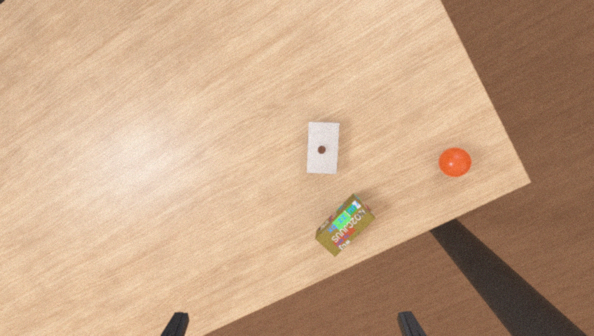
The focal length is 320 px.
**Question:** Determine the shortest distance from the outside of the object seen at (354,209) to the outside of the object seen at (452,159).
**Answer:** 10.8cm

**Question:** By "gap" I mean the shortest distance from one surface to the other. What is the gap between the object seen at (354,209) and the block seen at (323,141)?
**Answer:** 4.0cm

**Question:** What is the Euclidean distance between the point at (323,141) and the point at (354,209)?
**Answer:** 10.2cm

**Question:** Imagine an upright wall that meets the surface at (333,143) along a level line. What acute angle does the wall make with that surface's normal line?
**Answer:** 0°

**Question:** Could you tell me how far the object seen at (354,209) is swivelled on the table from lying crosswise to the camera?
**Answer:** 48°

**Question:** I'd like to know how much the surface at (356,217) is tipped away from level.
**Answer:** 0°

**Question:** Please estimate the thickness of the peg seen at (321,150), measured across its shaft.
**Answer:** 1.1cm

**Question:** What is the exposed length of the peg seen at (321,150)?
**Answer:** 0.6cm

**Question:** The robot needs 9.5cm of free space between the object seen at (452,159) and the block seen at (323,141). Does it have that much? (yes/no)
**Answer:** yes

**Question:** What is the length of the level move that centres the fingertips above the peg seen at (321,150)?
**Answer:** 2.2cm

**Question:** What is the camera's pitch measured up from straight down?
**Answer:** 12°

